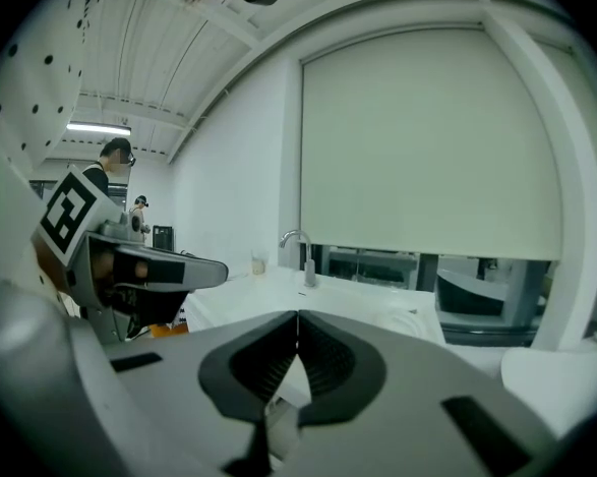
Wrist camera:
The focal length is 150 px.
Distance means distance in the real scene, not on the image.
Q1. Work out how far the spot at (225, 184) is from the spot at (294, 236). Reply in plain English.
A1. Close to 816mm.

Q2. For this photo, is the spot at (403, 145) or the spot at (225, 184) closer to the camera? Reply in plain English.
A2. Should be the spot at (403, 145).

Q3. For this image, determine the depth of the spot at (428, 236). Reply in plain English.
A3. Approximately 579mm.

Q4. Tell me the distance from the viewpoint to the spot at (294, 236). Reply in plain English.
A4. Looks like 1004mm.

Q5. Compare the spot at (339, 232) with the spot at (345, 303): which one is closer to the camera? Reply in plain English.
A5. The spot at (345, 303), by the look of it.

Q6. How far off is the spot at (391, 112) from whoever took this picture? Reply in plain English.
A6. Somewhere near 609mm.

